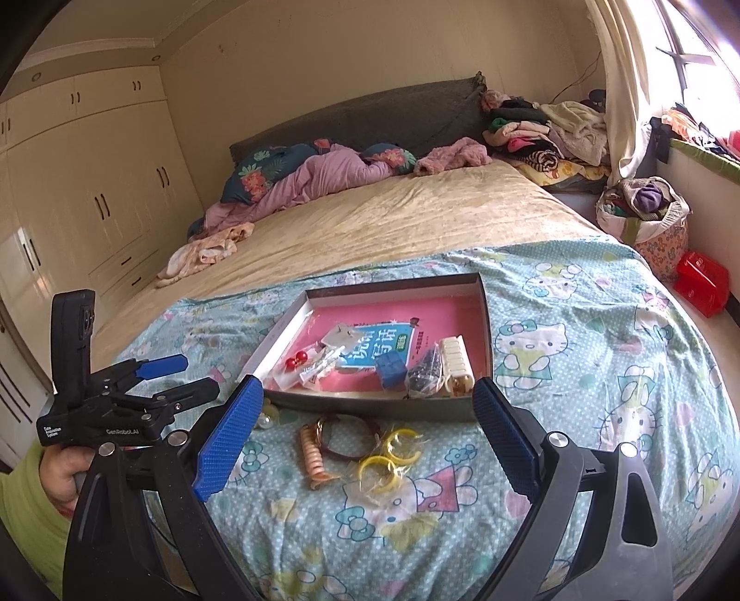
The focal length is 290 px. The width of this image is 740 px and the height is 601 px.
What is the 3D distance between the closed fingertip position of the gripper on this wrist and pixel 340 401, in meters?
0.160

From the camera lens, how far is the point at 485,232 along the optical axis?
621 mm

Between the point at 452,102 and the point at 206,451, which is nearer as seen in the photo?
the point at 206,451

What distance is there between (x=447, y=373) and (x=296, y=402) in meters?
0.170

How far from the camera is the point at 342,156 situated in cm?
150.2

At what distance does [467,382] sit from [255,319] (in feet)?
1.386

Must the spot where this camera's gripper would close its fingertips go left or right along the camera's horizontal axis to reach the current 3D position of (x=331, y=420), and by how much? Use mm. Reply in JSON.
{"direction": "left", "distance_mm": 41}

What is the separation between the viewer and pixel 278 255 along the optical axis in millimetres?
851

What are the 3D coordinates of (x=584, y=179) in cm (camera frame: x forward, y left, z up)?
(115.2, -123.6, 71.0)

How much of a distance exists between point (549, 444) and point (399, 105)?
7.287 feet

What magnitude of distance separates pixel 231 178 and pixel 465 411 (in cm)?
164.1

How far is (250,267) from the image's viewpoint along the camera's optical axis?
2.715 feet

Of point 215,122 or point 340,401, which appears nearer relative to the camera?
point 340,401

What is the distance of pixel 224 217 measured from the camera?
1.442 meters

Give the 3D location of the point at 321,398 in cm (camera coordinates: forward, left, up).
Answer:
(27.9, 4.7, -9.8)

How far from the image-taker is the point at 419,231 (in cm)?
71.4

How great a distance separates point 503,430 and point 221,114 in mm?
3035

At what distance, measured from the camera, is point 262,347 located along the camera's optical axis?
39.2 centimetres

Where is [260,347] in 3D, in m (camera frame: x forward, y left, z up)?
(0.386, 0.155, -0.063)

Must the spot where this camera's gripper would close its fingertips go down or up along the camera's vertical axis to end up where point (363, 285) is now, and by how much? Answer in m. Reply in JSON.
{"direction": "up", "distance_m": 0.067}

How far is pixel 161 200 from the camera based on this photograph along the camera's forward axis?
2064 millimetres

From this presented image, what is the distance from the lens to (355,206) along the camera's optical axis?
1.134 meters

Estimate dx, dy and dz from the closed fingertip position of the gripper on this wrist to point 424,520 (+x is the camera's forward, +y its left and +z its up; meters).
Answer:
(0.052, -0.046, -0.143)

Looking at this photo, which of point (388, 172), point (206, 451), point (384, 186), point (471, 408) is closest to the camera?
point (206, 451)

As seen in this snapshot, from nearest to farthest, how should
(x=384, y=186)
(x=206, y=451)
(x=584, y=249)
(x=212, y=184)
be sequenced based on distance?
1. (x=206, y=451)
2. (x=584, y=249)
3. (x=384, y=186)
4. (x=212, y=184)

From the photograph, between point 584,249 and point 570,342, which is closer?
point 570,342

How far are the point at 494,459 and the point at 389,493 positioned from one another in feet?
0.324
